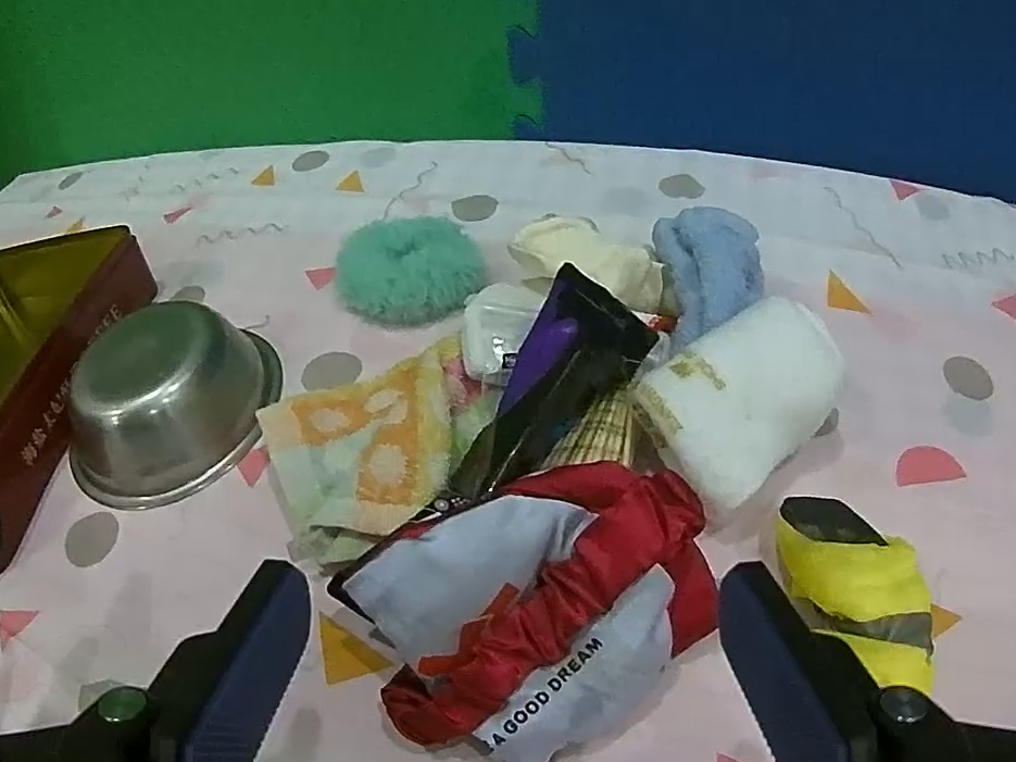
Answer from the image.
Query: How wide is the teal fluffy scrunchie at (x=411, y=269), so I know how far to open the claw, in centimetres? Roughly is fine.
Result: approx. 8 centimetres
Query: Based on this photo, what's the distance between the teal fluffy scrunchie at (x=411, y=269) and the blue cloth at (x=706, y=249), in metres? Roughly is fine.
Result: approx. 0.15 metres
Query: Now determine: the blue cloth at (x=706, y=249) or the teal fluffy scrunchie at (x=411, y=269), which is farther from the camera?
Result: the teal fluffy scrunchie
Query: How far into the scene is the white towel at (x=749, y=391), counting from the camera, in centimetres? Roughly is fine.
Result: approx. 24 centimetres
